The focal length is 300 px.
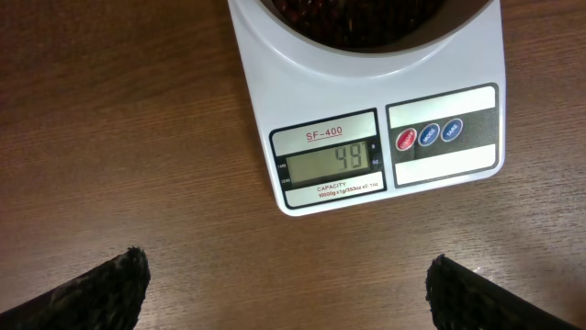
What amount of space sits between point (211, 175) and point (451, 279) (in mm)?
169

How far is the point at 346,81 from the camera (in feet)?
0.58

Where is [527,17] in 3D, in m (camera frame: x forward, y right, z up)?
(0.191, 0.152, 0.095)

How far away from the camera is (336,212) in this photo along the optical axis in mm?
218

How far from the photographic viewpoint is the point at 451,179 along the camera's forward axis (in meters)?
0.20

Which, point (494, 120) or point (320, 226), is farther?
point (320, 226)

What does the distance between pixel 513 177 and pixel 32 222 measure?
1.177ft

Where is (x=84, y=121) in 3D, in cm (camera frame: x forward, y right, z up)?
(21.1, -14.8, 3.1)

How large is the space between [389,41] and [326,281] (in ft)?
0.58

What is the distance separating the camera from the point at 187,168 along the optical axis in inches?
8.48

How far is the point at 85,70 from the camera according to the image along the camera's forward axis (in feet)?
0.67

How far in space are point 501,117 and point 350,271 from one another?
5.77 inches

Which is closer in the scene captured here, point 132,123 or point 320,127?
point 320,127

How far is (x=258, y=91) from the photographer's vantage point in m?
0.18

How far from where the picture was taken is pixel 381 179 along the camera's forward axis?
0.20 metres

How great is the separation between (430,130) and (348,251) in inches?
4.10

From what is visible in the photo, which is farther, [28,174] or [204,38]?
[28,174]

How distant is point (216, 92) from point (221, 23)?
0.04 metres

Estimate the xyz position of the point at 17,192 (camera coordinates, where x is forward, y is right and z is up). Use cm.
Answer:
(22.2, -20.7, -2.1)

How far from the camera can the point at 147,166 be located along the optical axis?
0.709 ft

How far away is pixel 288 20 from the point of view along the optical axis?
0.19 metres
